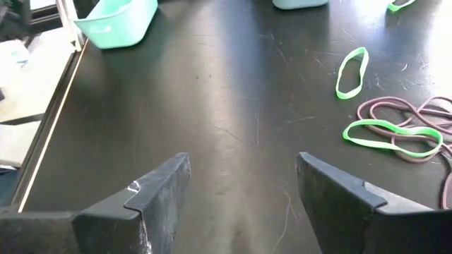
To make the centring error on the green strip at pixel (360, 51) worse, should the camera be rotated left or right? Left.
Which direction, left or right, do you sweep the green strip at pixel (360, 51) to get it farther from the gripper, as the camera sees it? Right.
